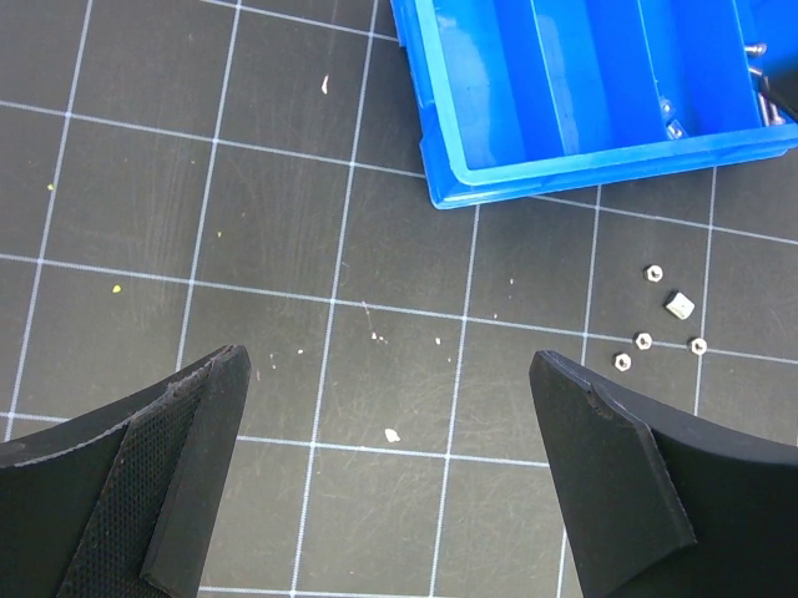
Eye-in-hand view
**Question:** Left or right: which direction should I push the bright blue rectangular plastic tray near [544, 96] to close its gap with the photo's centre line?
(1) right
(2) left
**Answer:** 2

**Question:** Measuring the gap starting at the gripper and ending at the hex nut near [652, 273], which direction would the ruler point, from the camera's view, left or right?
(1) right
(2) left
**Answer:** 1

